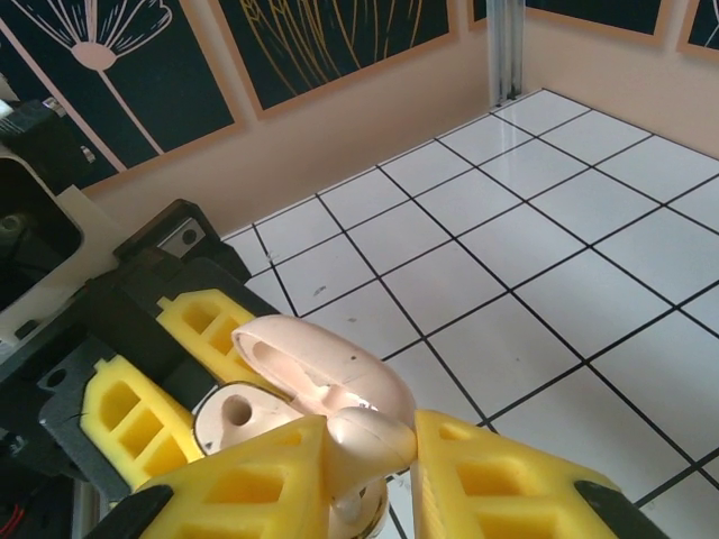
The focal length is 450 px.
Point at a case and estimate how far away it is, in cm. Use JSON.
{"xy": [243, 418], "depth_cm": 11.7}
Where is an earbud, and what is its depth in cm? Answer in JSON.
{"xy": [376, 437], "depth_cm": 8.1}
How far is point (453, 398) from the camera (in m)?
0.380
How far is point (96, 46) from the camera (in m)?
0.504
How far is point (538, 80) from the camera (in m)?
0.703
